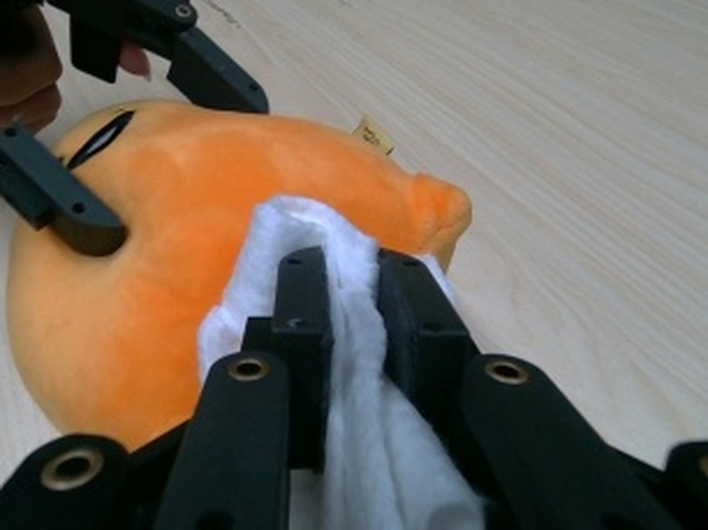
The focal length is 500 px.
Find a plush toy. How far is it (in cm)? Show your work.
Position in the image: (183, 165)
Endpoints: (11, 343), (354, 139)
Size in pixels = √((354 − 11)² + (343 − 139)²) = 399 px
Actual size ≈ 10.7 cm
Depth = focal length × actual size ÷ size in pixels = 500 × 10.7 ÷ 399 = 13.4 cm
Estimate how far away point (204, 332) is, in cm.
9.2
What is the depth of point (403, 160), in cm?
26.7
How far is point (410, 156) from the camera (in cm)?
26.9
